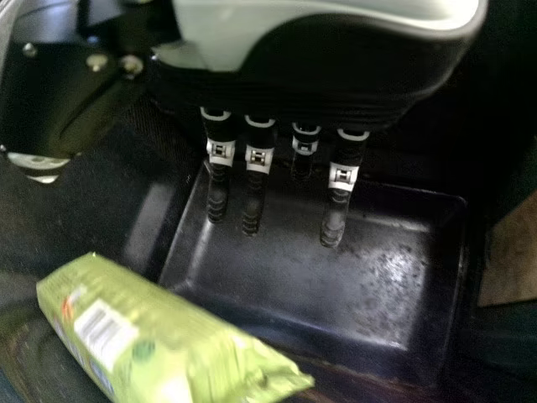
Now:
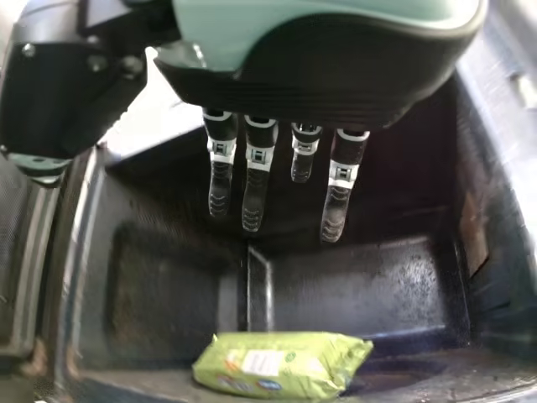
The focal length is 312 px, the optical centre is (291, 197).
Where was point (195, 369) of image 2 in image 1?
[37, 290]
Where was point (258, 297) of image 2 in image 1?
[193, 224]
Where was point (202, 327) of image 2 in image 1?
[102, 236]
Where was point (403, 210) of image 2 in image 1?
[414, 182]
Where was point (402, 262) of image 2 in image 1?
[385, 247]
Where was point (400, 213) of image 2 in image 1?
[409, 185]
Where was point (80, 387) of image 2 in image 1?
out of view
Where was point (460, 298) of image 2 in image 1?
[443, 322]
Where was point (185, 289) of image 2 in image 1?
[95, 178]
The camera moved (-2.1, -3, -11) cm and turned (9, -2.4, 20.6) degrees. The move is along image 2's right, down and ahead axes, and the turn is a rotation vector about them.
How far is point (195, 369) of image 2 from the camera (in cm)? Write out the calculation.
Same point in image 1: (37, 290)
Lens distortion: too large to triangulate
Depth ≈ 23.3 cm
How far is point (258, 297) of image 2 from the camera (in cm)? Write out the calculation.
Same point in image 1: (193, 224)
Lens distortion: small
With the camera's turn undone = (193, 224) rotated by (-9, 2.4, -20.6) degrees = (229, 304)
Disparity in x = 229 - 258 = -29 px
Pixels from centre = 229 - 291 = -62 px
Depth = (focal length * move right - pixels from centre * move ahead) / disparity = (312 * (-2.1) - (-62) * (-11)) / (-29) = (-655.2 - 682) / (-29) = -1337.2 / (-29) = 46.1 cm
